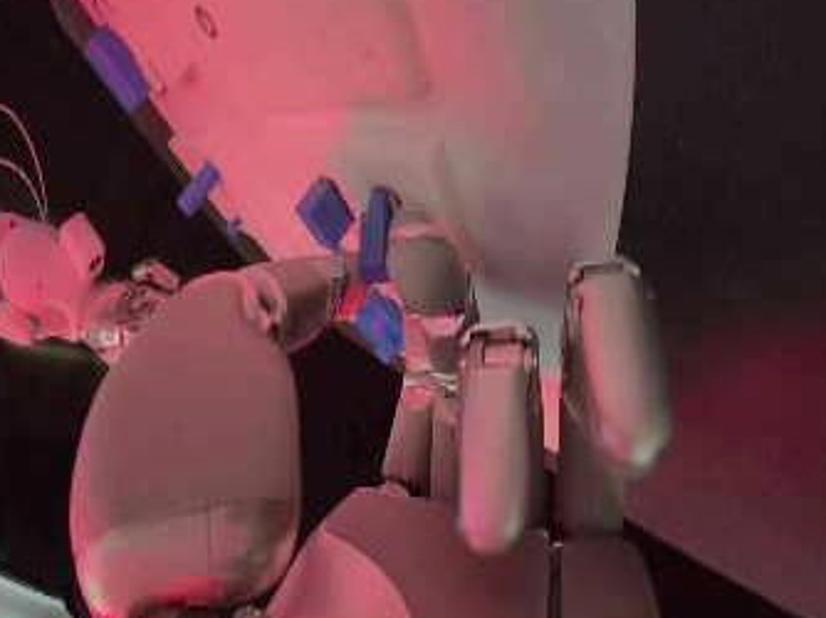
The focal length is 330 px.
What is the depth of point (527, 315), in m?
0.124
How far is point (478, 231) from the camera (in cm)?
10.8
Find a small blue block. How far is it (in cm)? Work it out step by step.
Location: (322, 211)
Edge pixels: (307, 227), (344, 203)
Apparent size = sqrt((344 - 307)^2 + (227 - 203)^2) = 44 px
Physical size ≈ 1.8 cm
Depth = focal length * physical size / apparent size = 330 * 1.8 / 44 = 13.5 cm
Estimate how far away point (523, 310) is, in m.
0.124
